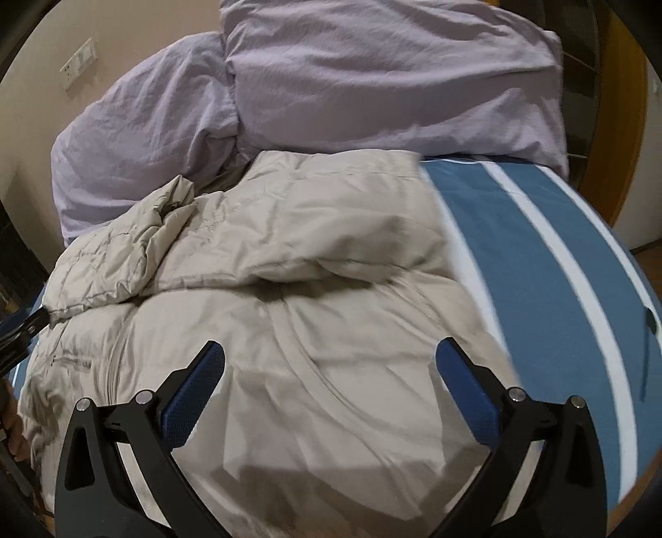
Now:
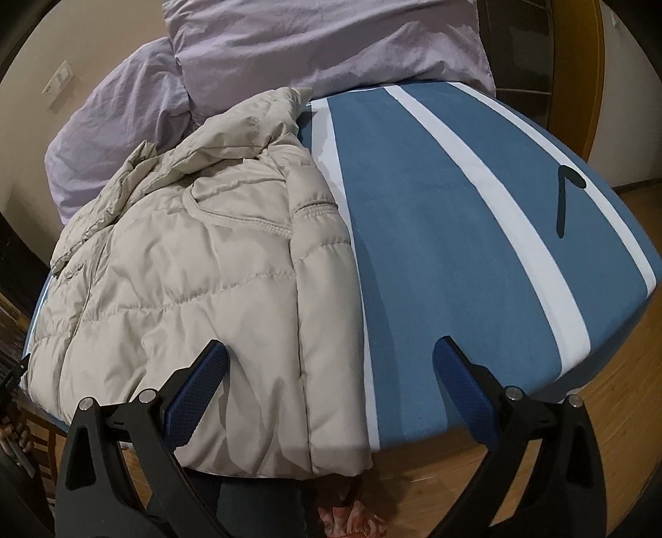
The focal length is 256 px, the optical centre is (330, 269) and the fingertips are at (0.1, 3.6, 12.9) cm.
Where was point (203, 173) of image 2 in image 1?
[301, 287]
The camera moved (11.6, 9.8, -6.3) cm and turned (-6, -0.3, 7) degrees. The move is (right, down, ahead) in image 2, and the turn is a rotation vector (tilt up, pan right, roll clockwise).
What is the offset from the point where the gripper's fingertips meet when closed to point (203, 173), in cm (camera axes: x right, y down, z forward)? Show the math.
Match in image 1: (301, 287)
Lens distortion: too large to triangulate
Estimated depth ≈ 23.2 cm
Right of the camera ≈ -13.3 cm
Down from the camera ≈ -10.1 cm
From the fingertips = (right, down, depth) - fingertips = (-13.3, -10.1, 23.2) - (0.1, 3.6, 12.9) = (-13.4, -13.7, 10.3) cm
Is that point where the fingertips would close? no
